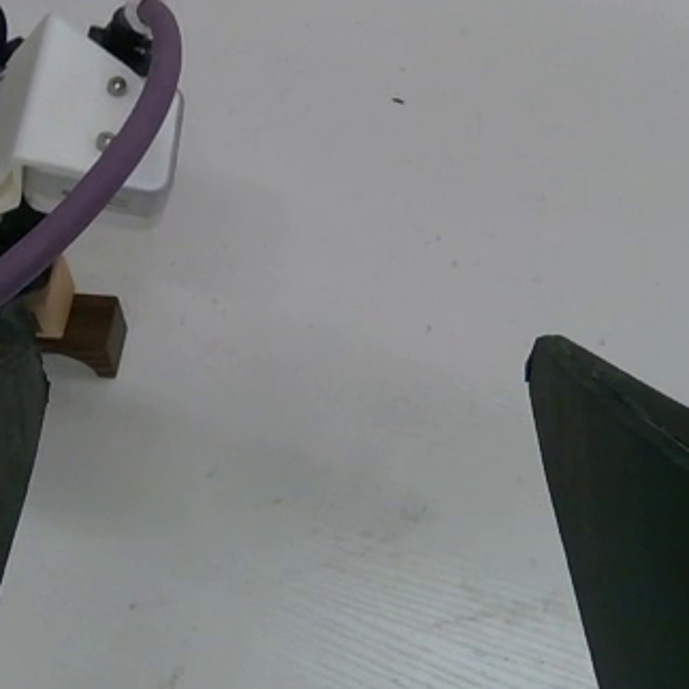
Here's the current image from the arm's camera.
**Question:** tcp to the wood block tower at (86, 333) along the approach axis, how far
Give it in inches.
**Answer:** 5.5 inches

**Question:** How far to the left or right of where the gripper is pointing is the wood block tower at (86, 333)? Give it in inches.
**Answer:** left 3.9 inches

